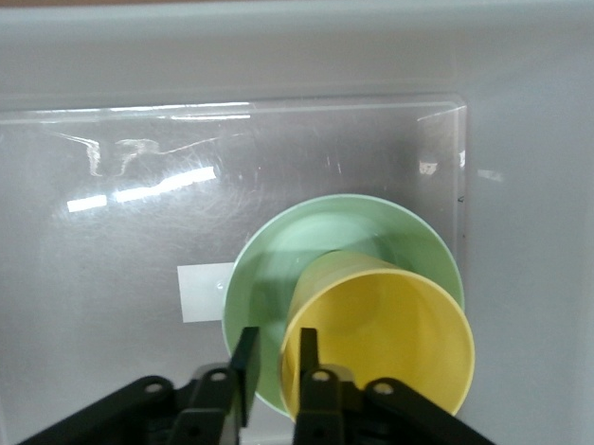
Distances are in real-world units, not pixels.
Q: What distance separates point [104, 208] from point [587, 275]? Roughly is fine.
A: 0.24 meters
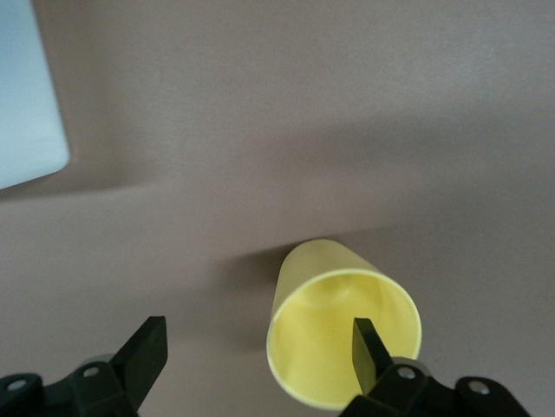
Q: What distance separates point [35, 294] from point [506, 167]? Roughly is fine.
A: 0.34 meters
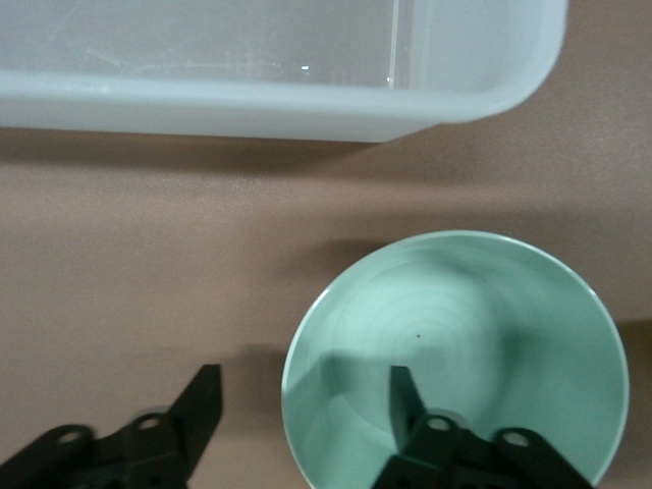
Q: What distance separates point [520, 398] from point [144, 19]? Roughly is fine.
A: 0.23 meters
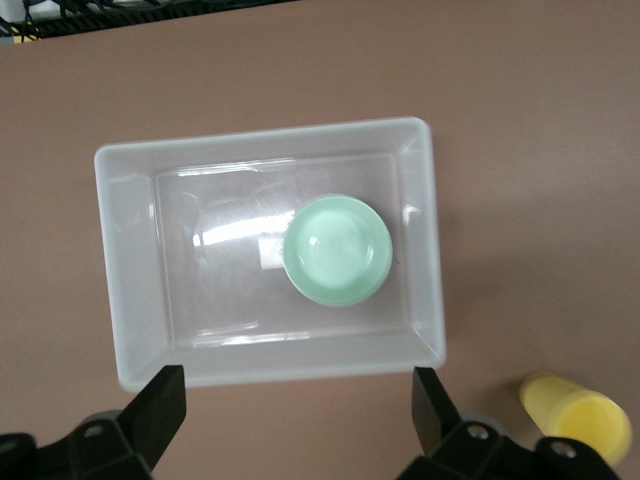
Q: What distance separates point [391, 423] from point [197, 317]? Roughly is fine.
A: 0.27 meters
